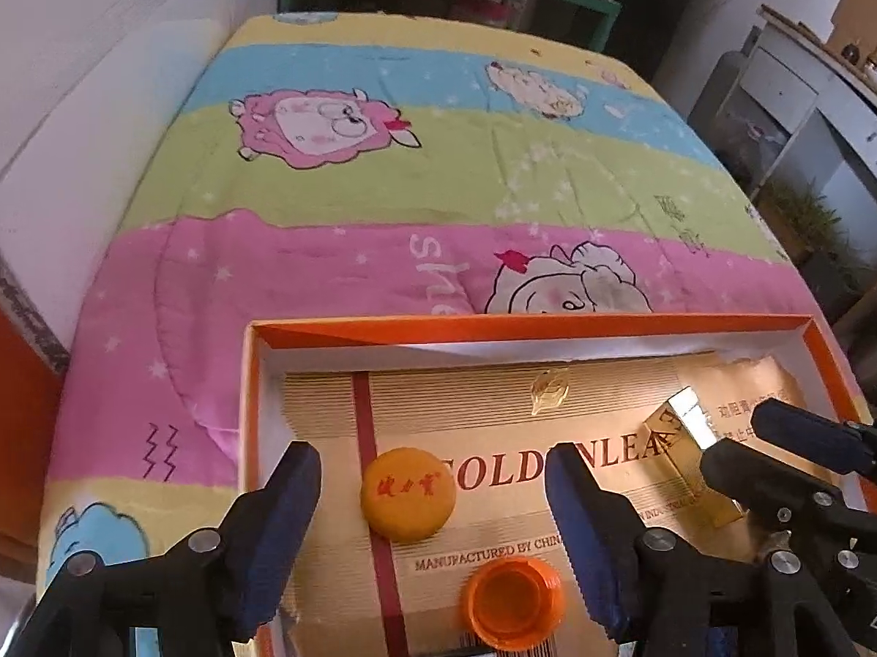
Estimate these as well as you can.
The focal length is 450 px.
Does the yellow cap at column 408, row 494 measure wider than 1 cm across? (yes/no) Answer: yes
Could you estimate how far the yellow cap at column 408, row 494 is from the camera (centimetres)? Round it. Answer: About 13 cm from the camera.
